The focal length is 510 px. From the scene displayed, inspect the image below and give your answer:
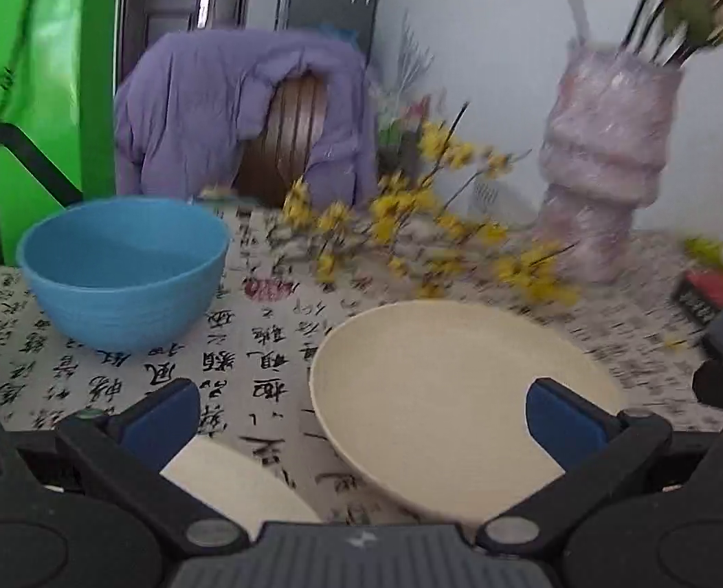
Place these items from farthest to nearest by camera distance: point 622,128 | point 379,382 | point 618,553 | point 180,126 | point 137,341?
1. point 180,126
2. point 622,128
3. point 379,382
4. point 137,341
5. point 618,553

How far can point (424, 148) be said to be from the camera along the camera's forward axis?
1.235 ft

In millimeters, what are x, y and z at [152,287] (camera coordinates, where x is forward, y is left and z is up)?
(271, 117, 2)

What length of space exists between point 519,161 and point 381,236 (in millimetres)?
973

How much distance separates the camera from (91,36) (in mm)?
343

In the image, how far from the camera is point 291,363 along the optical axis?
344 mm

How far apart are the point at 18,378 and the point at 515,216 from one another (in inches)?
48.08

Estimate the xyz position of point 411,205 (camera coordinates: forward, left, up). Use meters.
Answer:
(0.421, -0.041, 0.073)

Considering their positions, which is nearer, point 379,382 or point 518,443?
point 518,443

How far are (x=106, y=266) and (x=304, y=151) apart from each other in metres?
0.706

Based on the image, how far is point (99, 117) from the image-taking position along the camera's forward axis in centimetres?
39.6

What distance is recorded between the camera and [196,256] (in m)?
0.370

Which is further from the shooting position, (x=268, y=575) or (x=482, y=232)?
(x=482, y=232)

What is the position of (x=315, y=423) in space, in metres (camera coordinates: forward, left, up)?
(0.297, 0.027, -0.077)

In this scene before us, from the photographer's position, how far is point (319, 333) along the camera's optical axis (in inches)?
14.88

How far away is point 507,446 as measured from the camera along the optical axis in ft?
0.970

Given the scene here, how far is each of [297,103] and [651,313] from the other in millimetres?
796

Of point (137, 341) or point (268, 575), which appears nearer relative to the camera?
point (268, 575)

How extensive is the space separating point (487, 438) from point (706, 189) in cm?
67.5

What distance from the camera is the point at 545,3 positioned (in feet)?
3.642

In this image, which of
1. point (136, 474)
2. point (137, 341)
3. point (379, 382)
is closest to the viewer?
point (136, 474)

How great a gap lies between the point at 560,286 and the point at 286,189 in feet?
2.401

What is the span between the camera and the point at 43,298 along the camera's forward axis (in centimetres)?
26.7
